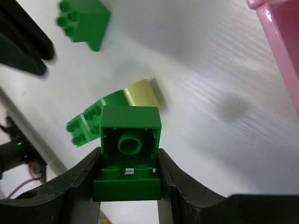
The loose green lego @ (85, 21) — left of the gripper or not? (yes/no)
yes
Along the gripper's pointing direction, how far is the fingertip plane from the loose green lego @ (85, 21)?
131 mm
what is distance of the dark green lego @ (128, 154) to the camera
126 mm
